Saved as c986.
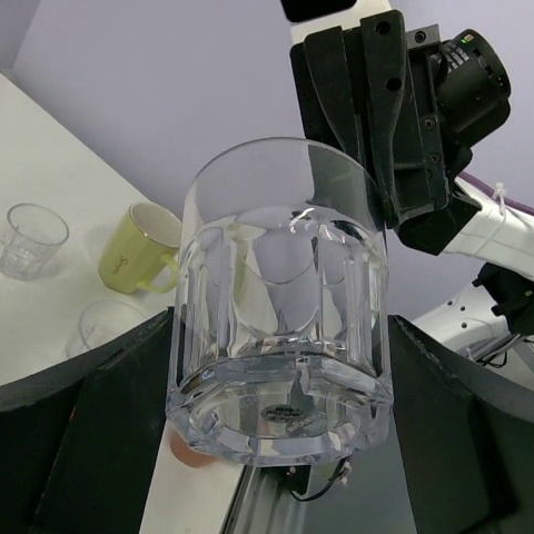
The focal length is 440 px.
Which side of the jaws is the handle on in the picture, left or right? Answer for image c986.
left
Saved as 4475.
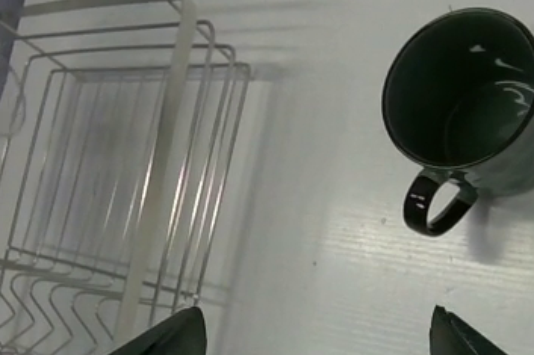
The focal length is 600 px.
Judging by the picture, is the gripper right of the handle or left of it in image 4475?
left
